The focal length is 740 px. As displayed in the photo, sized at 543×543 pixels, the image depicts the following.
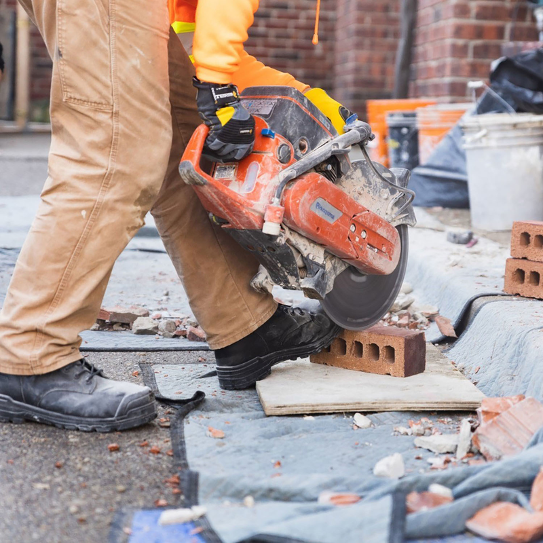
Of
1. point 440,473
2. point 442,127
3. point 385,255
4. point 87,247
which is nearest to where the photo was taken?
point 440,473

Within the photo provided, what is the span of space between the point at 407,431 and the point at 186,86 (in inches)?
46.9

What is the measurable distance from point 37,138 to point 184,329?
747 centimetres

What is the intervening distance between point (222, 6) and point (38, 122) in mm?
8830

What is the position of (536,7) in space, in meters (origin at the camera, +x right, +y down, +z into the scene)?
(1.87, -1.86, 5.21)

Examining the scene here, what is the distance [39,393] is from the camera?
1970 millimetres

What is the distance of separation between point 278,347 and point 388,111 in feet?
12.8

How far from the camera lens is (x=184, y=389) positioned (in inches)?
91.8

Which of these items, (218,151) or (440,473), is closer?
(440,473)

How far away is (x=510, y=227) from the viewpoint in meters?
4.39

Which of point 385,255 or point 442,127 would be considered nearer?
point 385,255

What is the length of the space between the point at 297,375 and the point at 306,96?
889 mm

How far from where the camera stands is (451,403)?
2.14 m

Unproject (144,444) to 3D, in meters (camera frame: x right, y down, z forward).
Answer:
(-0.33, 0.44, 1.89)

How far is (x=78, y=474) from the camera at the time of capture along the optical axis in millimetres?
1711

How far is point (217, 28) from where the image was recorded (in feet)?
5.99

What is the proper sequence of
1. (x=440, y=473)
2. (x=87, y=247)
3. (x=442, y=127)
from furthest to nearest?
(x=442, y=127)
(x=87, y=247)
(x=440, y=473)

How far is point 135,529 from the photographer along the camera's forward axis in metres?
1.47

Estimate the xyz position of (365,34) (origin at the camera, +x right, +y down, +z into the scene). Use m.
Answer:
(1.03, -2.60, 8.10)

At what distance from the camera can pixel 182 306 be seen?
340cm

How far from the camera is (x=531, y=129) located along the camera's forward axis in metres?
4.27

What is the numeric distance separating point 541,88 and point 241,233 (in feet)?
9.69

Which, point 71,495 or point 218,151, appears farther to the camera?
point 218,151
